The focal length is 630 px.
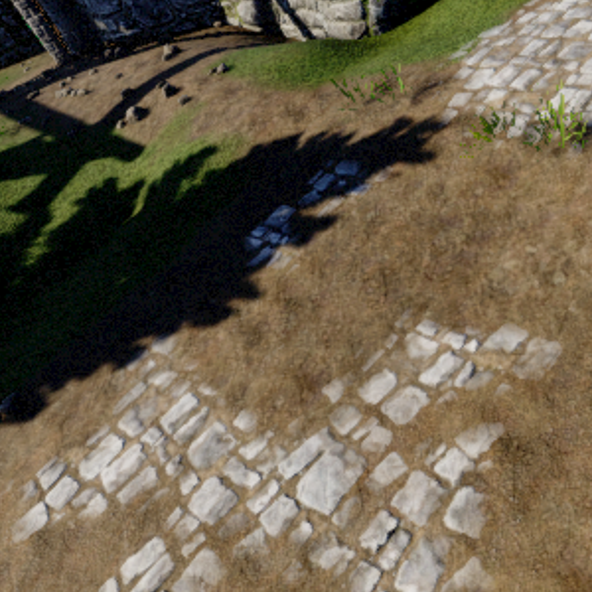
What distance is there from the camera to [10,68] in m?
22.7

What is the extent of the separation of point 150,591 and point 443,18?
8.39m

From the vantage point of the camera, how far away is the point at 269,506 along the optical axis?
16.1 feet

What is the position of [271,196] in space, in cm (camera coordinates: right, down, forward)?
(-24, -125, 782)

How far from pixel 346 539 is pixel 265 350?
212cm

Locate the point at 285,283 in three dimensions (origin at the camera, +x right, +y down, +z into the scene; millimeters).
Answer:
(-55, -157, 6582)

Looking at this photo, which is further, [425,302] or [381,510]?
[425,302]

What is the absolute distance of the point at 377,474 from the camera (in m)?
4.62

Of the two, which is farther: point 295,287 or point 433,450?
point 295,287

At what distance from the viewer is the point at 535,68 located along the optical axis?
6612 mm

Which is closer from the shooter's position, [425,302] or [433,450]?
[433,450]

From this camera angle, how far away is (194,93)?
35.1ft

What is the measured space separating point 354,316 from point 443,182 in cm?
178

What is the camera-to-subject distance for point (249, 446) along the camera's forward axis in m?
5.40

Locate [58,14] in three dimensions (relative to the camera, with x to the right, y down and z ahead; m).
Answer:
(-5.71, -7.05, 16.38)

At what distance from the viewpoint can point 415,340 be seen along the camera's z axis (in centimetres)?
531

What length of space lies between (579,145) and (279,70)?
5851 millimetres

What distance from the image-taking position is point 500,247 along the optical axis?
549cm

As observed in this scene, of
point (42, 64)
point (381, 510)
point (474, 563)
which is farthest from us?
point (42, 64)

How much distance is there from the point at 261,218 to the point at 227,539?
12.5 feet

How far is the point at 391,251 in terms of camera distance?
6145mm

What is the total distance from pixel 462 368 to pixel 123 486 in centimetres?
301

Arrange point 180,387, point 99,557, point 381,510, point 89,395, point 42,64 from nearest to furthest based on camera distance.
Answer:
point 381,510 → point 99,557 → point 180,387 → point 89,395 → point 42,64
